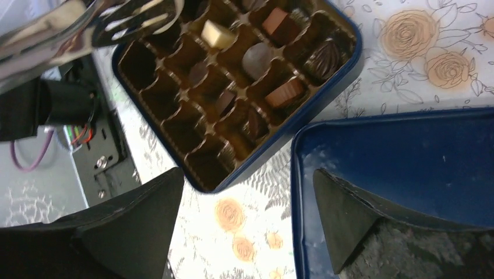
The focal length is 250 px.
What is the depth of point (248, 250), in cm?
27.4
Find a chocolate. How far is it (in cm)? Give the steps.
Pixel: (280, 26)
Endpoints: (270, 35), (291, 18)
Size in the image = √((291 − 270)² + (35 − 18)²) = 27 px
Actual size ≈ 2.2 cm
Distance from the camera = focal length × actual size / size in the image = 250 × 2.2 / 27 = 20.4 cm
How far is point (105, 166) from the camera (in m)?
0.35
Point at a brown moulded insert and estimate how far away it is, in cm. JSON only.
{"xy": [210, 161], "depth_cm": 25.8}
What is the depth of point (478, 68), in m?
0.18
